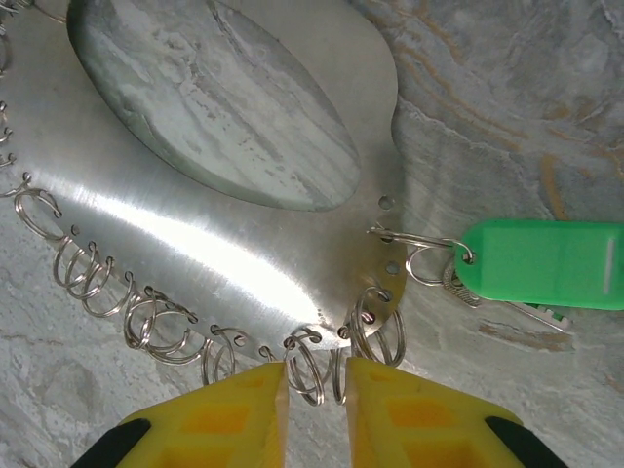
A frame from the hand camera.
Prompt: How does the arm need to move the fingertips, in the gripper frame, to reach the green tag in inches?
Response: 2.3 inches right, 0.9 inches up, 0.6 inches forward

